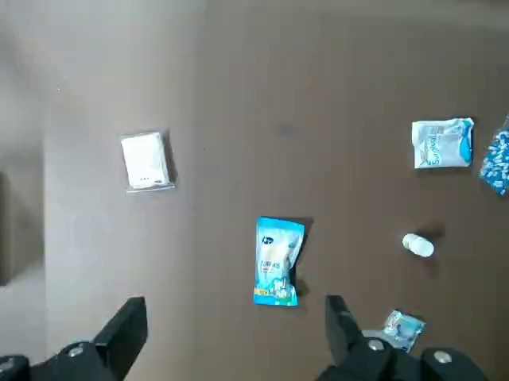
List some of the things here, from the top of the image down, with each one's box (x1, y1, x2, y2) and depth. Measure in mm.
white blue plastic packet: [412, 118, 474, 169], 579 mm
white square packet: [121, 132, 175, 193], 576 mm
white blue plastic packet: [253, 217, 305, 306], 601 mm
small white bottle: [402, 233, 434, 257], 564 mm
small light blue packet: [383, 310, 425, 352], 626 mm

